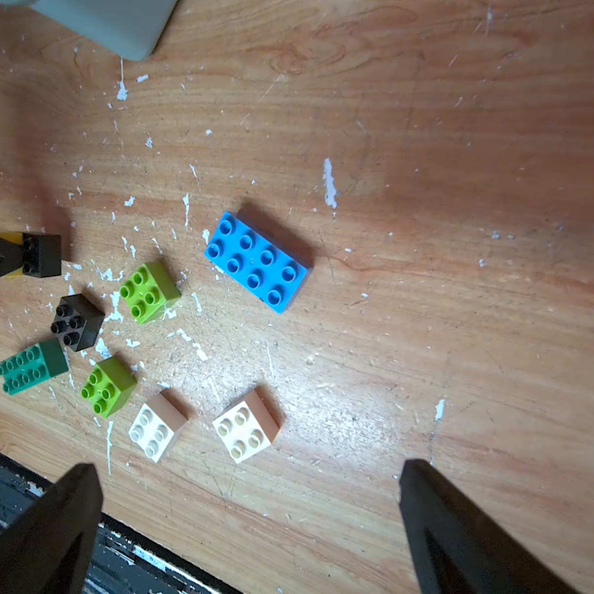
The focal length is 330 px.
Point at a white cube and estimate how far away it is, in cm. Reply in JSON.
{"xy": [247, 429], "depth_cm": 22.3}
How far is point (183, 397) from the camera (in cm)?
26.4
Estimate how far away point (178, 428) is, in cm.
25.4
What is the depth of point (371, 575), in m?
0.220
